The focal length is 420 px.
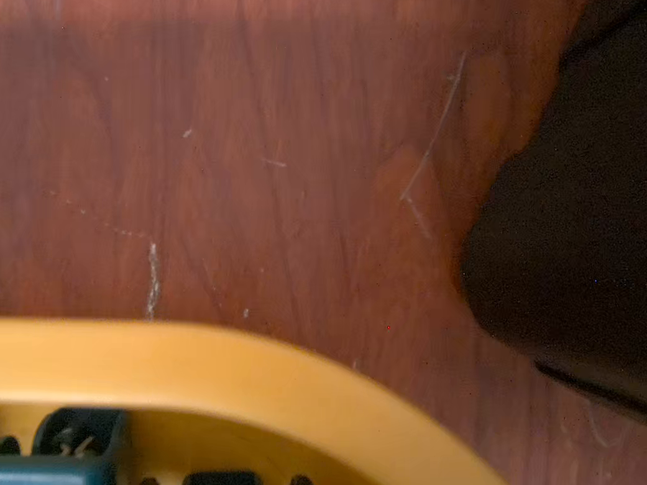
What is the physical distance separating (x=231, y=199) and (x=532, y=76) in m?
0.09

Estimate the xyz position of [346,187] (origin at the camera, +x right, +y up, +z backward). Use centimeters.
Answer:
(0.5, 1.4, -11.8)

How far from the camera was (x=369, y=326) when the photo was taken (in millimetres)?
117

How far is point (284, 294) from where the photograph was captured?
11.3 cm

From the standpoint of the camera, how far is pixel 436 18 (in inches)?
4.95

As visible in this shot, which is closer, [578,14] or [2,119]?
[2,119]

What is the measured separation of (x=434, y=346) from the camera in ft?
0.39

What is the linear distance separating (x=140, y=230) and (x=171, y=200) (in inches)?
0.45

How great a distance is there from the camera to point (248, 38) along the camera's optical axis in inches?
4.57

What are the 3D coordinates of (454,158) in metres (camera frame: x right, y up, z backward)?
(0.033, 0.021, -0.124)

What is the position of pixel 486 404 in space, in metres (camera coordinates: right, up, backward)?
(0.041, -0.041, -0.121)

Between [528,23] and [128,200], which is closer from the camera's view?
[128,200]

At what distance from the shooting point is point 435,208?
0.400ft

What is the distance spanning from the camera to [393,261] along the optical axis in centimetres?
11.9

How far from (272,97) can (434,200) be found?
0.167 feet

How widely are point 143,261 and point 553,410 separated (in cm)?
11.5

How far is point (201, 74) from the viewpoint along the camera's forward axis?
0.11 meters

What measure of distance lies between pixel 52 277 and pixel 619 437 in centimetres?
15.7

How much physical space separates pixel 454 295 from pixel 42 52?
0.422ft

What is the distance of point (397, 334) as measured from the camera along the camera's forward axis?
118mm
